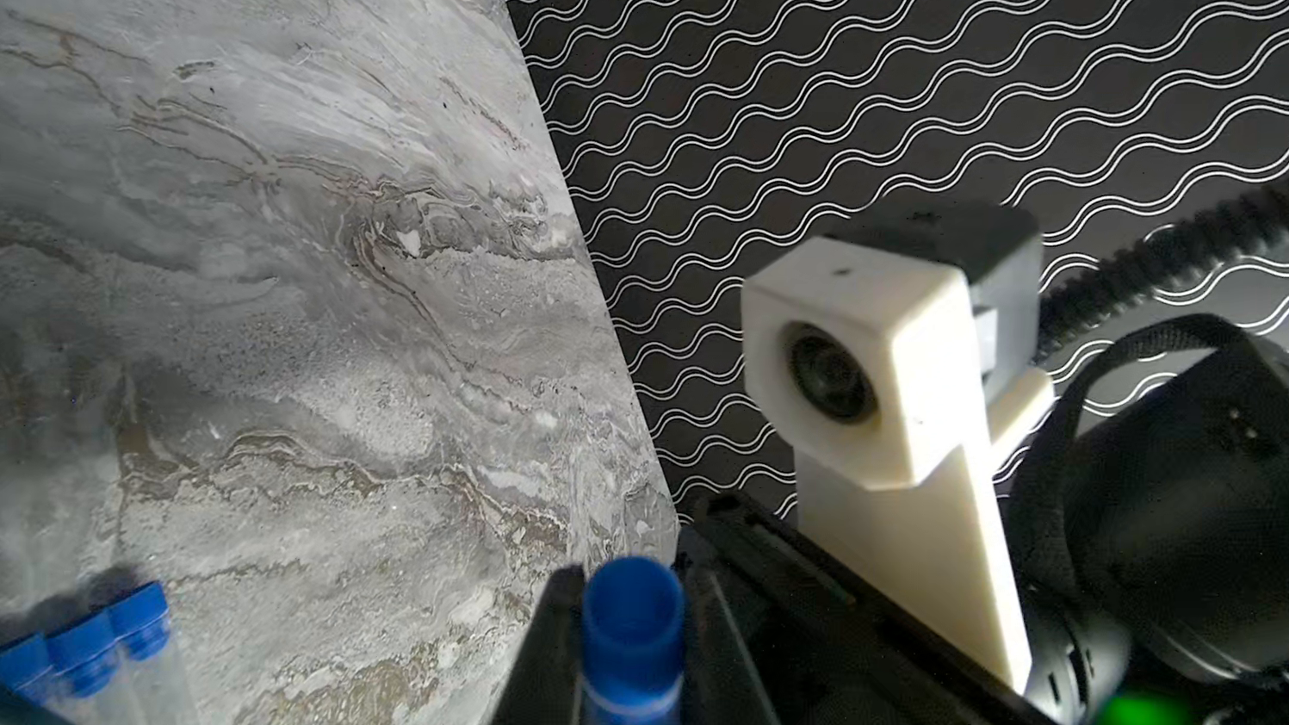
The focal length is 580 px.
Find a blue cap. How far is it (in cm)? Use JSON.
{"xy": [137, 614], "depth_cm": 19.1}
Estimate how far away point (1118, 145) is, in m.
0.537
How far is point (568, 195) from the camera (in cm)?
66.1
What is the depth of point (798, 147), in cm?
63.0
